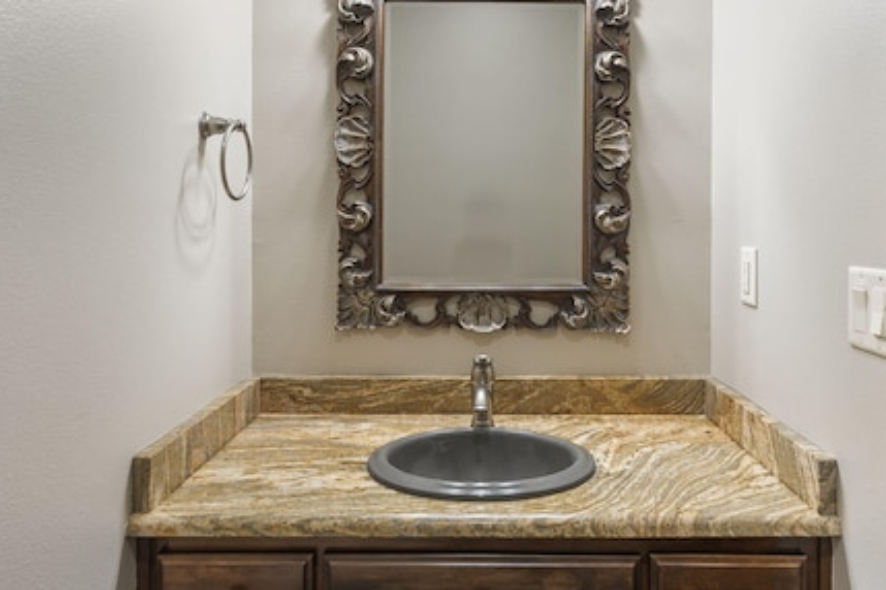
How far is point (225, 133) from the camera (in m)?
1.417
